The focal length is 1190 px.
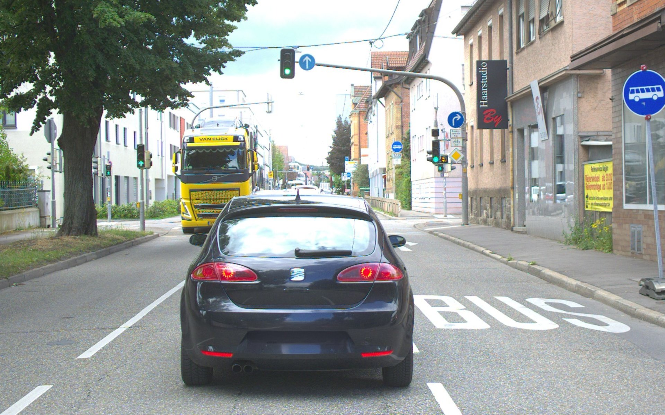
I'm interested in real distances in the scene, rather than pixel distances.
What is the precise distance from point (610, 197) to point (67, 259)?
11328 mm

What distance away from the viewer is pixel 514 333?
41.1 ft

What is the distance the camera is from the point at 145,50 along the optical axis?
3012 cm

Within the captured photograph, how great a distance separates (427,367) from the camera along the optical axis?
10039 millimetres

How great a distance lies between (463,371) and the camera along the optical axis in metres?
10.00

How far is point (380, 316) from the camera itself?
8.25m

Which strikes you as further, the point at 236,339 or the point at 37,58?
the point at 37,58

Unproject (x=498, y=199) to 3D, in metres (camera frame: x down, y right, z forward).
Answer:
(-0.12, 5.61, 39.55)

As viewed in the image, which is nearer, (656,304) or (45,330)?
(45,330)

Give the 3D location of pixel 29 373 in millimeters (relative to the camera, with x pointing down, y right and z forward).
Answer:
(1409, -2497, 9866)

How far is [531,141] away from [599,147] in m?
7.20

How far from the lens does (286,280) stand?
8212 mm

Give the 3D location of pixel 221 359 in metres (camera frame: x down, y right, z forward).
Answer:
(1.07, -0.75, 8.21)

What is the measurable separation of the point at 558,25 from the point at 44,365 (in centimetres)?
2214

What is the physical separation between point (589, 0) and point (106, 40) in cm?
1156

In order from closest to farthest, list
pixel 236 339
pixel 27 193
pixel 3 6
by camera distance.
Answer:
pixel 236 339, pixel 3 6, pixel 27 193

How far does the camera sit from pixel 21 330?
1349 cm

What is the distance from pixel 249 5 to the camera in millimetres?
34121

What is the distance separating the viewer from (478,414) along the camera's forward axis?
7.94 metres

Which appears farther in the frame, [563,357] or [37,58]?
[37,58]

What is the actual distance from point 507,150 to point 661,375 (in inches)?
1098

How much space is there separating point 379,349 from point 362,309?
0.99 feet

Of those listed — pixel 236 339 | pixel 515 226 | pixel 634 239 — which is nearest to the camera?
pixel 236 339
